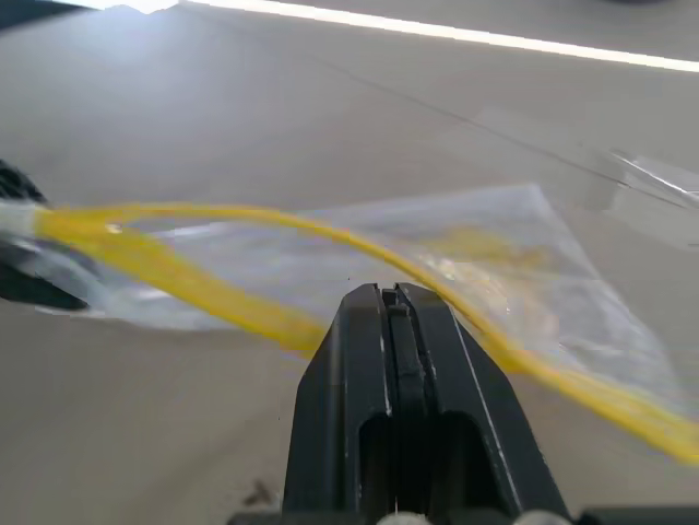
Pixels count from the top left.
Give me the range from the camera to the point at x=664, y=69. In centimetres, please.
28.8 cm or so.
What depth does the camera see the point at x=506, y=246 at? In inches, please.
7.0 in or so.
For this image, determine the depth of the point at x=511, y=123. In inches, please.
Roughly 10.1 in from the viewpoint.
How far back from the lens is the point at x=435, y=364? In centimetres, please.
Approximately 6.4 cm.
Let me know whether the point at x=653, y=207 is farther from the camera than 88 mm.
yes
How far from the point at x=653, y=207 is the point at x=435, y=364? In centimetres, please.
Roughly 19.1 cm in a straight line.
